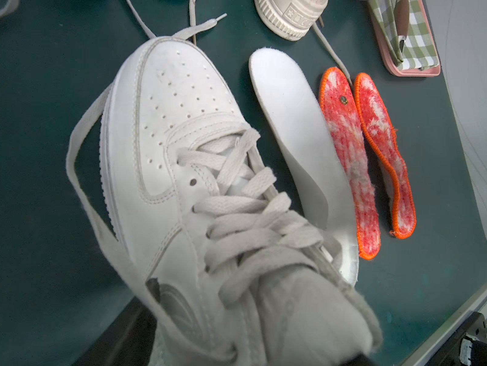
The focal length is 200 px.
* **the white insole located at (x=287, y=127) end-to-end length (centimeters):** 24.6
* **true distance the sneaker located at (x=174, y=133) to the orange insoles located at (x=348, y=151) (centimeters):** 22.2
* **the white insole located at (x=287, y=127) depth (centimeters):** 19.7
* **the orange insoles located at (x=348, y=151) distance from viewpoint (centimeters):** 24.9
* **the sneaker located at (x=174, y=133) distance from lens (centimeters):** 11.8
